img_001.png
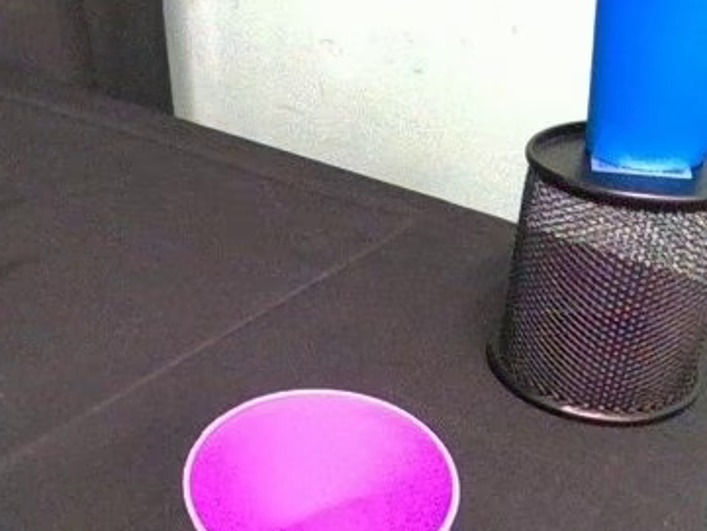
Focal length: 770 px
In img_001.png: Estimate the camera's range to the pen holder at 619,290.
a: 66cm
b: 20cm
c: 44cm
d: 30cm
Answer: d
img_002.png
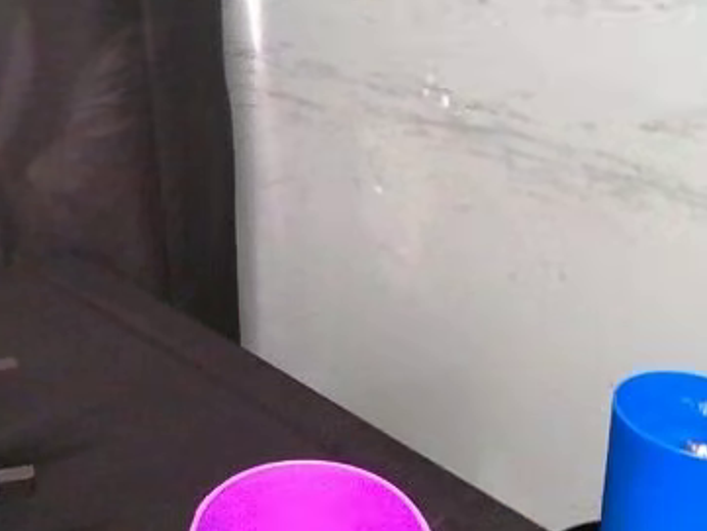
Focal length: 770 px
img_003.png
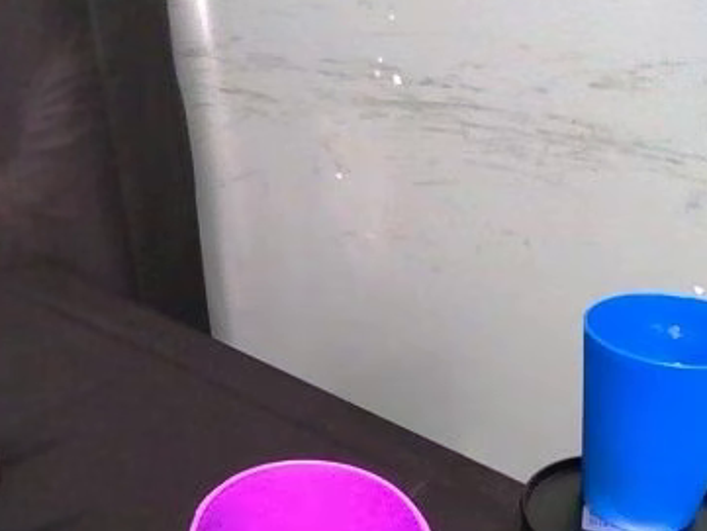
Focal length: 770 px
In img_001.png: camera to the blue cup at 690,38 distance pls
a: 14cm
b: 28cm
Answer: b
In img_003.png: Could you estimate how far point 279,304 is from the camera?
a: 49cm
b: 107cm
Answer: b
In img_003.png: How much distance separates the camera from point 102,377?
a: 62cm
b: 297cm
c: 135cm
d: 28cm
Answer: a
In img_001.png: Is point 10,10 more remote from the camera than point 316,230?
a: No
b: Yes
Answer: b
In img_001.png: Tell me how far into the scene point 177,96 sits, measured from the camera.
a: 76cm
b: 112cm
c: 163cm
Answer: b
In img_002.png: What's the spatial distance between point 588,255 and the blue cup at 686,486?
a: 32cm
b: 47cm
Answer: b
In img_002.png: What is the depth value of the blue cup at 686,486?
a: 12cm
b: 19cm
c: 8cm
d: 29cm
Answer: d
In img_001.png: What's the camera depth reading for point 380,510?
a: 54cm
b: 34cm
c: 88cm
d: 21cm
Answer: d
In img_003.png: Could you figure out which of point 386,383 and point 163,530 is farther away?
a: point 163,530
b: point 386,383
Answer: b
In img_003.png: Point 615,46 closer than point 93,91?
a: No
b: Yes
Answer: b
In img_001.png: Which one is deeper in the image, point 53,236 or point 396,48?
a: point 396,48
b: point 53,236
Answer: a
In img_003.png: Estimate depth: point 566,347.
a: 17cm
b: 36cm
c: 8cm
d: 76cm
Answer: d
